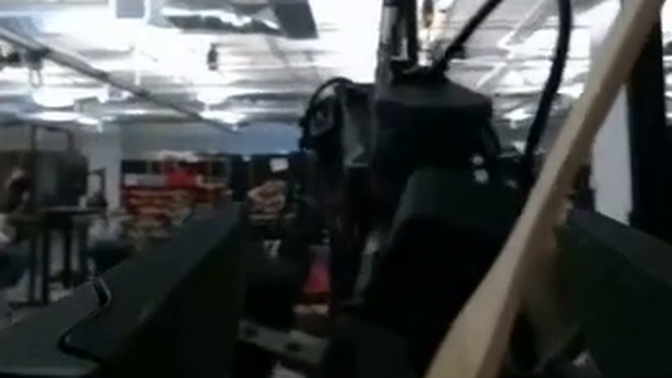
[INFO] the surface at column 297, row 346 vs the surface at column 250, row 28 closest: The surface at column 297, row 346.
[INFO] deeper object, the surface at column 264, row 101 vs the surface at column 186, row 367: The surface at column 264, row 101.
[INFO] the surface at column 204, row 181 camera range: 5.1 meters.
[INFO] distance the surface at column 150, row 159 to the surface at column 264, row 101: 1.1 meters.
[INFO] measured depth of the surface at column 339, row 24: 5.2 meters.
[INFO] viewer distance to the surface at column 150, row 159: 5.1 meters.
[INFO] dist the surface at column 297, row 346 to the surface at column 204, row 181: 5.0 meters.
